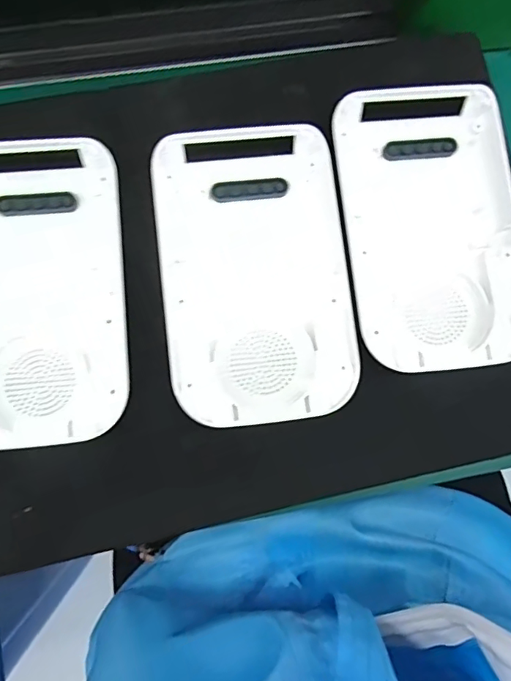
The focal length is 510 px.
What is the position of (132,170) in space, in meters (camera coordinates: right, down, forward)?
(-0.066, -0.091, 0.270)

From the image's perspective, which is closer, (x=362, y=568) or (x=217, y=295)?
(x=217, y=295)

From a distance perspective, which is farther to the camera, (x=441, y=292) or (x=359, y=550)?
(x=359, y=550)

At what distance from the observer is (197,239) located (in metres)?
0.28

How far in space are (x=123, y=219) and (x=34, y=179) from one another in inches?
2.20

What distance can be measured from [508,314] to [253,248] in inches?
5.65

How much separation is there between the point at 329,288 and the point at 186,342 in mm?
81

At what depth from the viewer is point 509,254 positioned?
28.1 cm

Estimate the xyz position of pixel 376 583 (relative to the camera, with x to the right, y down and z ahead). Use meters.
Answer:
(0.078, 0.156, 0.324)

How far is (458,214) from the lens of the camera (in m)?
0.29

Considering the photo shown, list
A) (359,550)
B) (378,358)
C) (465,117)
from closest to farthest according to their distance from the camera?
(378,358) < (465,117) < (359,550)

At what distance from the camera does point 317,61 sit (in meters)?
0.31

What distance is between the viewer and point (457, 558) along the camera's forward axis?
0.33m

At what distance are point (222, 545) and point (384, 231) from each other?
237 mm

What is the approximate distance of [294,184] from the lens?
285mm

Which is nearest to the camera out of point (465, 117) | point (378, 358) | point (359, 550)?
point (378, 358)

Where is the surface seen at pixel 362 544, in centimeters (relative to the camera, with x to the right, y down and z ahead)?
(7.2, 13.7, 34.0)

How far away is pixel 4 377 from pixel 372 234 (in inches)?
8.43

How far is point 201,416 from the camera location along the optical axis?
0.847ft

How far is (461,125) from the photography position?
0.30m

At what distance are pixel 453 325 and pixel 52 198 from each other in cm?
23.3

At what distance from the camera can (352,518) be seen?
1.134 ft

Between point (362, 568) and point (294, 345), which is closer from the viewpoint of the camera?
point (294, 345)
